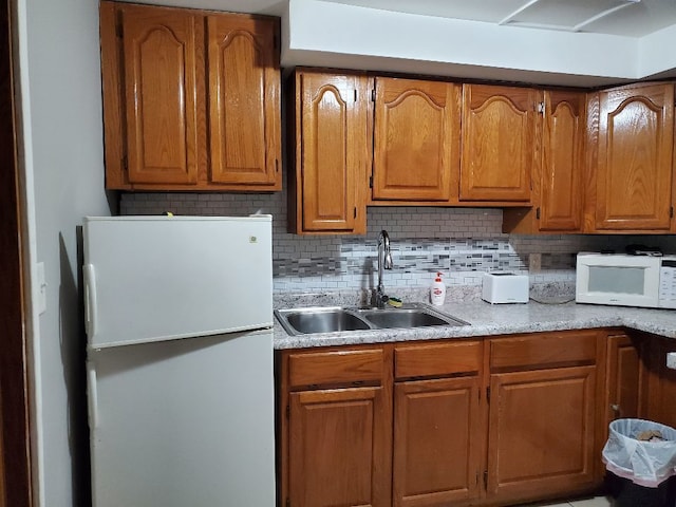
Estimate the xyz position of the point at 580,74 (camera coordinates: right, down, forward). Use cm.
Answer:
(123, -91, 225)

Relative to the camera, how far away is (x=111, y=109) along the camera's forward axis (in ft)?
6.21

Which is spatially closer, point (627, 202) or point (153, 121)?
point (153, 121)

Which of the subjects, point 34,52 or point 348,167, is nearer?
point 34,52

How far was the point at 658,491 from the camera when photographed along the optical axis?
1934mm

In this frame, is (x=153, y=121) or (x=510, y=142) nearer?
(x=153, y=121)

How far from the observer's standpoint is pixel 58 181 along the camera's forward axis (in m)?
1.41

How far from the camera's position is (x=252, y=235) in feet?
5.45

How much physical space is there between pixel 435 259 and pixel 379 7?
135 cm

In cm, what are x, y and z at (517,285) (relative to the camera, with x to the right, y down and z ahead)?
(102, 18, 253)

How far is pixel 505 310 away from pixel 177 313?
5.56 feet

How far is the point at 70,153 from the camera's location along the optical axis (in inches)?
59.4

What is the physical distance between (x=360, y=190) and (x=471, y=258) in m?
0.91

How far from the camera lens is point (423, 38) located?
204 cm

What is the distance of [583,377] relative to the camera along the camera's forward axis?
217 cm

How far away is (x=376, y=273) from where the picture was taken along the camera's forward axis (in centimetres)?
253

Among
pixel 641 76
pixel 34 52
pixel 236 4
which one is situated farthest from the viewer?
pixel 641 76

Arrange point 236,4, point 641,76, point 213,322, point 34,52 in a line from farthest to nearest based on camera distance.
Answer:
point 641,76 → point 236,4 → point 213,322 → point 34,52

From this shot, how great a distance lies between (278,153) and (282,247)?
55 centimetres

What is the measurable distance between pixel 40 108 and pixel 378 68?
1.44m

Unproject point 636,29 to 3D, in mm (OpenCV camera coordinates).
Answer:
(1479, -1112, 2201)

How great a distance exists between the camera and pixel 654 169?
7.82 feet

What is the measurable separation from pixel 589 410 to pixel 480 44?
185cm
